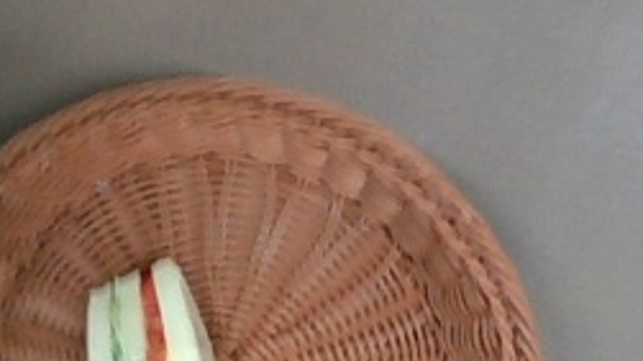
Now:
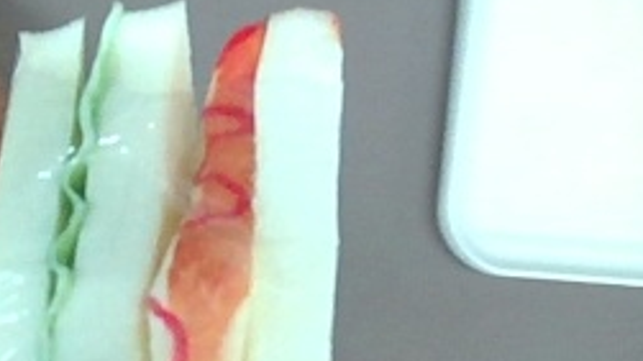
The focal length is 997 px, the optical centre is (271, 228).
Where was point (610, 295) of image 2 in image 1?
out of view
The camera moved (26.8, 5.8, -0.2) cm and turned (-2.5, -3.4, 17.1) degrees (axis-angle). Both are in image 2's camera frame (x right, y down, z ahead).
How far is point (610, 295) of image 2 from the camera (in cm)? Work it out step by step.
Same point in image 1: out of view, so can't triangulate
Depth ~ 48.7 cm
